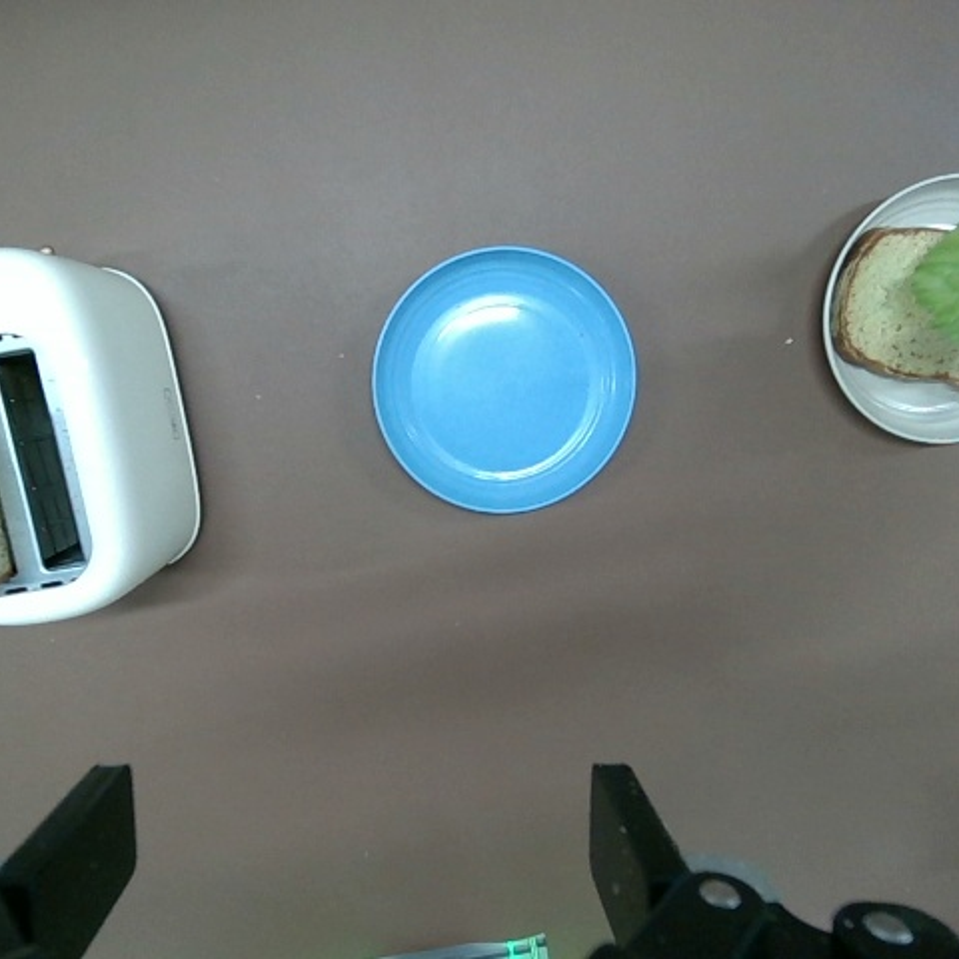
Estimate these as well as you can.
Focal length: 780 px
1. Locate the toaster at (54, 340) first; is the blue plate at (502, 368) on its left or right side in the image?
Right
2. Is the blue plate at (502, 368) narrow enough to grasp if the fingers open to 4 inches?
No
